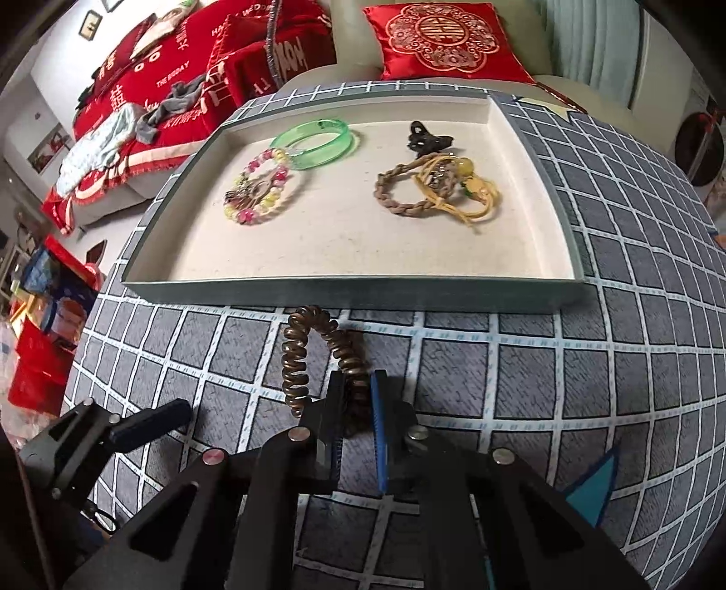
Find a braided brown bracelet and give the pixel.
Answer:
(404, 195)

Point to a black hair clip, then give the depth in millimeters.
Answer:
(424, 136), 177 millimeters

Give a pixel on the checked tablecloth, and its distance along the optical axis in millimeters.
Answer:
(590, 386), 104 millimeters

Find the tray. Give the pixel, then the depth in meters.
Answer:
(363, 295), 0.130 meters

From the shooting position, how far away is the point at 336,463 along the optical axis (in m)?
0.071

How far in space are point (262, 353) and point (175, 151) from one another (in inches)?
43.39

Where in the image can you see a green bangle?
(318,141)

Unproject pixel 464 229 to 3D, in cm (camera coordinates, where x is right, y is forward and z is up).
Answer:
(6.6, 15.5, 4.9)

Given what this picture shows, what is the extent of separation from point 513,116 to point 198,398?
1.259 feet

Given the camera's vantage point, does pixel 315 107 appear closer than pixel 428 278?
No

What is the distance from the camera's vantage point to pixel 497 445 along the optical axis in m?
0.105

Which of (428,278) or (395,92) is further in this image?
(395,92)

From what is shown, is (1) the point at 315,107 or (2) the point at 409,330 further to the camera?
(1) the point at 315,107

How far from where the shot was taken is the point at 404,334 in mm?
138

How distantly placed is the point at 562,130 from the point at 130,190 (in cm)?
171.1

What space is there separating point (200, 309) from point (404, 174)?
0.172m

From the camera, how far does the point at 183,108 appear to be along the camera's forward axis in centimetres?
71.4

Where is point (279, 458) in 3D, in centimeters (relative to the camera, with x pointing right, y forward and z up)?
(-2.1, 6.8, -4.1)

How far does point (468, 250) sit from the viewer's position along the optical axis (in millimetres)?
149

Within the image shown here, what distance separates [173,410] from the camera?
0.125m

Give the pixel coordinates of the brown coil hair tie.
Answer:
(300, 359)

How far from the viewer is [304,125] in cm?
22.7

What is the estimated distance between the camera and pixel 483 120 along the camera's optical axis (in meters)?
0.203
